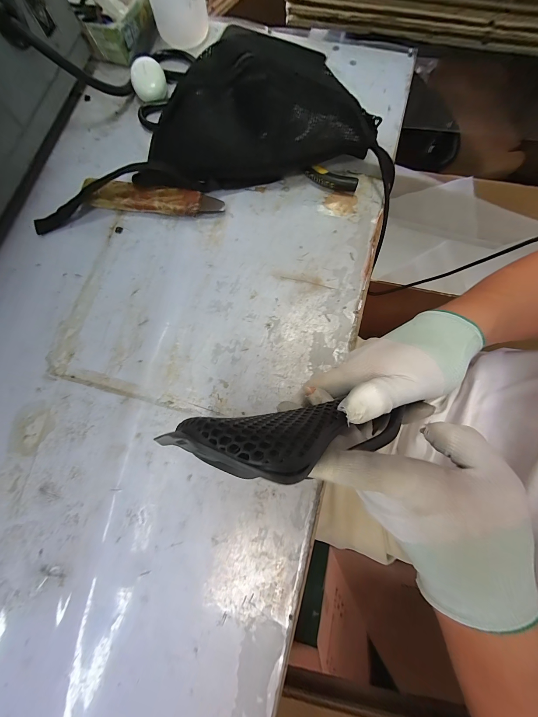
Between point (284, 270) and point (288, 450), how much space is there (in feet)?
0.821

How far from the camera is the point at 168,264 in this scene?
1.108ft

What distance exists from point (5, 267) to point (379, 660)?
0.903 metres

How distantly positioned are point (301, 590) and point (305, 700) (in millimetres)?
295

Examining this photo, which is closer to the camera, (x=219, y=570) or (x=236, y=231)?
(x=219, y=570)

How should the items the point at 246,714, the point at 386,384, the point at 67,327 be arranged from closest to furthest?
1. the point at 386,384
2. the point at 246,714
3. the point at 67,327

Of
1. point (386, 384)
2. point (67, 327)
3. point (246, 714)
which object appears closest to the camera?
point (386, 384)

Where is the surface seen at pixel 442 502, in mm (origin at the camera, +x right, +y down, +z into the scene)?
(103, 85, 158)

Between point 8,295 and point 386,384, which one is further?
point 8,295

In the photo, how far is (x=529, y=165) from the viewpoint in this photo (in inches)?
32.42

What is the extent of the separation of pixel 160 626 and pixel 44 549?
13.9 cm

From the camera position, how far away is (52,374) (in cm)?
31.1

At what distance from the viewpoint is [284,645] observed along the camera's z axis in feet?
0.823

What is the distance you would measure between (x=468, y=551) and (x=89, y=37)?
0.730 meters

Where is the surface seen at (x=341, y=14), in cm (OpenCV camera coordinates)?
(10.6, -50.6, 39.2)

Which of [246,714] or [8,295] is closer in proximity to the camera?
[246,714]

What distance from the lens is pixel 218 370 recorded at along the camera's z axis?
30.8 cm

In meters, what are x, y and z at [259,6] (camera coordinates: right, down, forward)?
(-0.023, -0.858, 0.650)

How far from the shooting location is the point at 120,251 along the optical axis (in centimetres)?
34.4

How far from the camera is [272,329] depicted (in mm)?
317

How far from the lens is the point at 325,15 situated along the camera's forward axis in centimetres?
39.6

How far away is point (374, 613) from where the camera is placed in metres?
0.610

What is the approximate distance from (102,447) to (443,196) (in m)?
0.911
